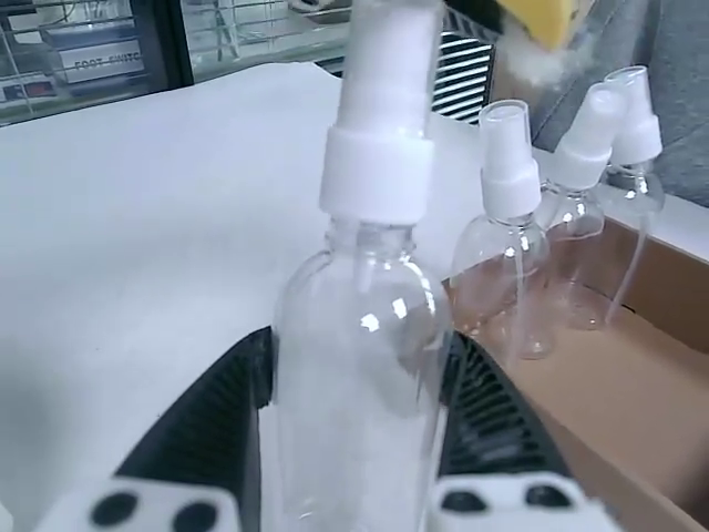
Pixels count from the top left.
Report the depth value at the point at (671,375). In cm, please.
29.3
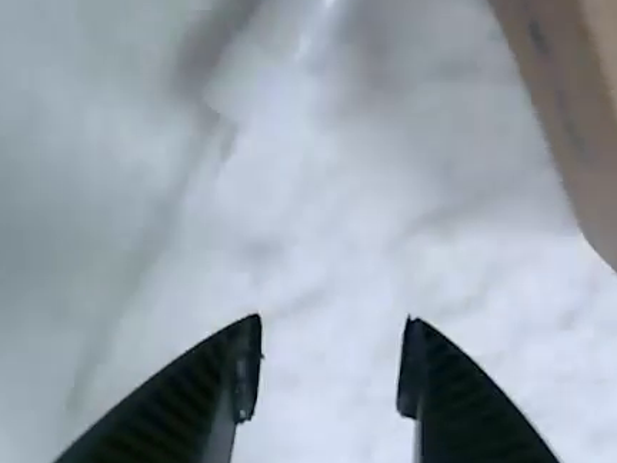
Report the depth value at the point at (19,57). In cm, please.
15.1
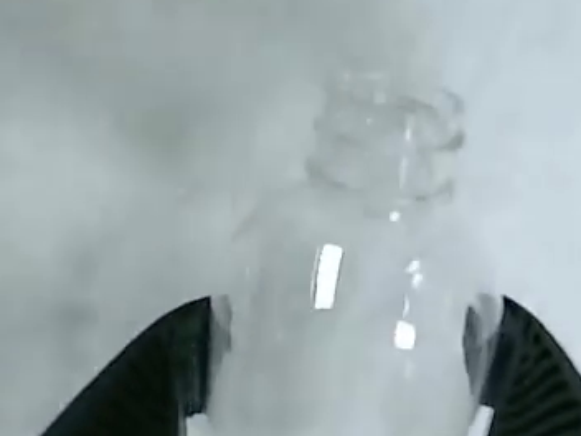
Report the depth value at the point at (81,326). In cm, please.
16.5
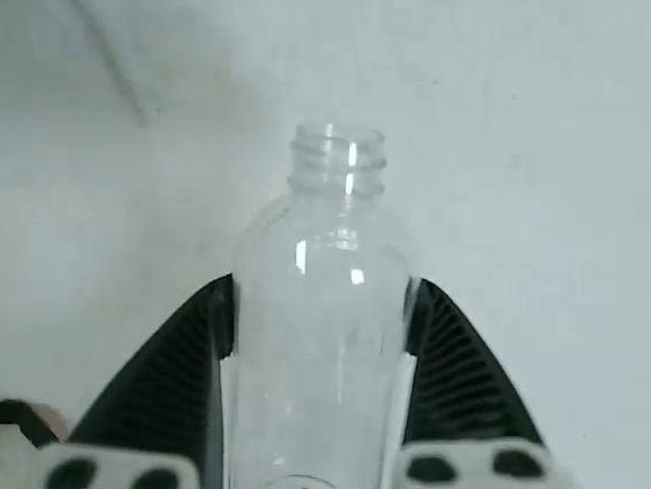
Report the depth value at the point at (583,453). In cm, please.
24.9
